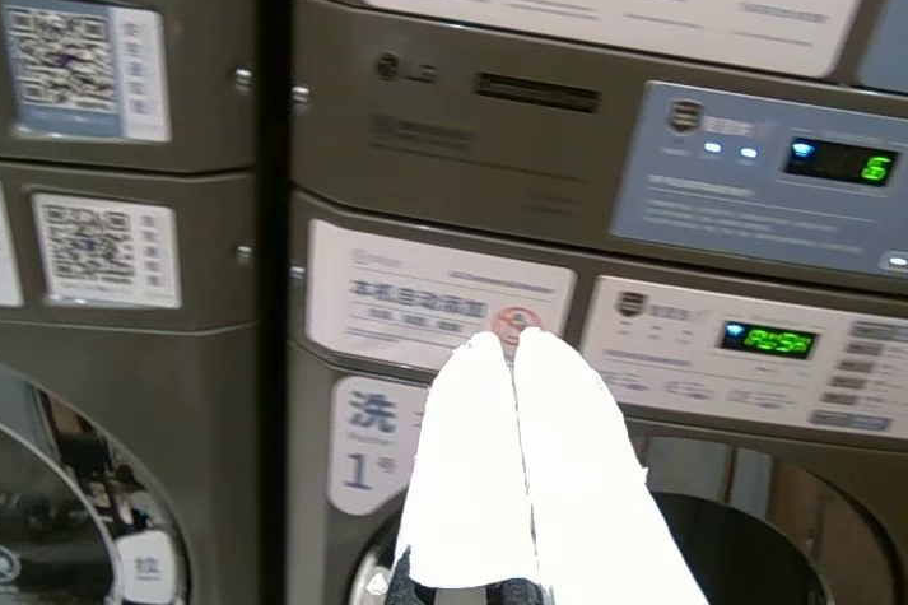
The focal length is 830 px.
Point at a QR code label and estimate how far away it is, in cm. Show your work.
Location: (108, 242)
Edges: (43, 248), (176, 254)
Apparent span = sqrt((176 - 43)^2 + (254 - 248)^2) = 133 px
Real span: about 9.9 cm
Distance = focal length * real span / apparent span = 830 * 9.9 / 133 = 61.8 cm
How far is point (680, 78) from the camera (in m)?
0.501
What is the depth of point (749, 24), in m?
0.481
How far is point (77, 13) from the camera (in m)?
0.524
